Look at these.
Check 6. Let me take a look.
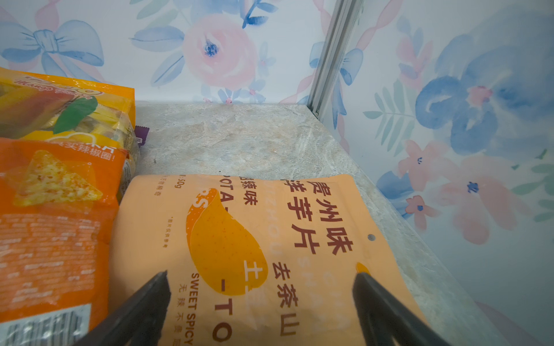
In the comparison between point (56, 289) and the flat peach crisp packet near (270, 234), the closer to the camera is point (56, 289).
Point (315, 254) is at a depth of 0.184 metres.
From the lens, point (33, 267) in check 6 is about 0.093 metres away.
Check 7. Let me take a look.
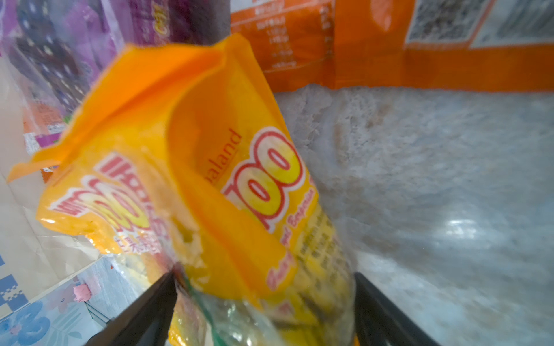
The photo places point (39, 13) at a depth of 0.087 metres.
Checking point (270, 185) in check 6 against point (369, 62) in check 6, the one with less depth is point (270, 185) in check 6.
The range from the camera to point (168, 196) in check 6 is 0.164 metres.
